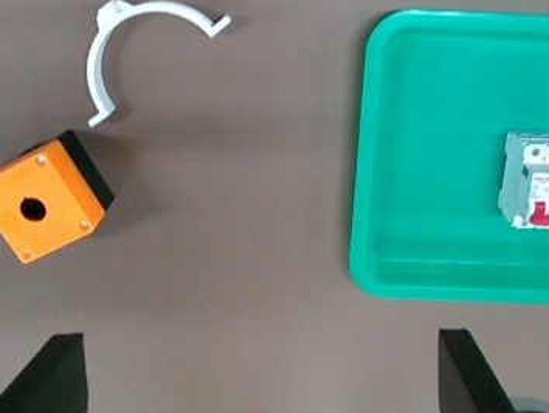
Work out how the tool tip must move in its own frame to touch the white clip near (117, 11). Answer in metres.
left: 0.136 metres, up: 0.112 metres and forward: 0.341 metres

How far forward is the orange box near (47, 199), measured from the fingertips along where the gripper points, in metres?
0.320 metres

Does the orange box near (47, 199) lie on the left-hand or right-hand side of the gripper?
left

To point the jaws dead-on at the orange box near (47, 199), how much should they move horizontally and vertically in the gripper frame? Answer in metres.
left: 0.192 metres and down: 0.039 metres

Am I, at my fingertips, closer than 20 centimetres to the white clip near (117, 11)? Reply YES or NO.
NO

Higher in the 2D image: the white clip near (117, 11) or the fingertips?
the white clip near (117, 11)

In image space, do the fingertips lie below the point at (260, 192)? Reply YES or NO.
YES

